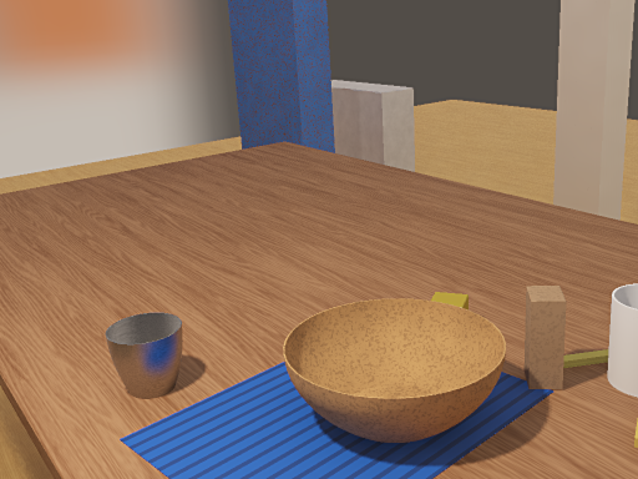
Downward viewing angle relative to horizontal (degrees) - 18°
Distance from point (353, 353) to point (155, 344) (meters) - 0.218 m
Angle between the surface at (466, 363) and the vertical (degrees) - 40°
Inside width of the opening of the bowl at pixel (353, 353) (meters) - 0.217 m
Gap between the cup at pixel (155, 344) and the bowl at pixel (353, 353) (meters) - 0.132 m
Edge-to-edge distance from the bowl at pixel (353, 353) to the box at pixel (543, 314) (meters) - 0.040 m
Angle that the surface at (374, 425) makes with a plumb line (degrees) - 30°
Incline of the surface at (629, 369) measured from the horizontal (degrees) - 89°
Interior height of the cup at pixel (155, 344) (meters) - 0.067 m
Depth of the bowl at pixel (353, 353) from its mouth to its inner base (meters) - 0.079 m
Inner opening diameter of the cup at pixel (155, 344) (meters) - 0.081 m
